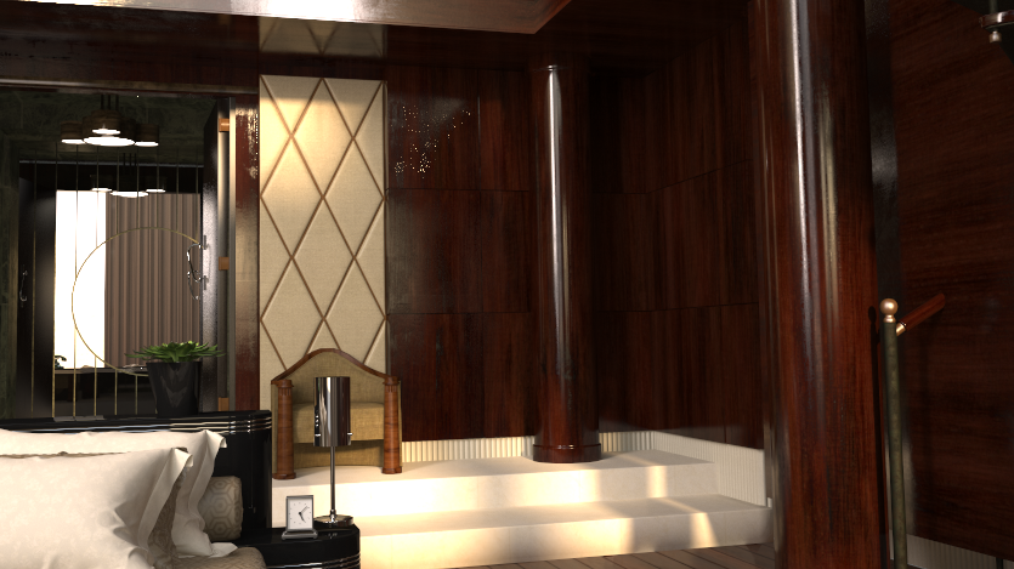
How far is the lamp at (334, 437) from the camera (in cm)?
284.9
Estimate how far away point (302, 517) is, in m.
2.675
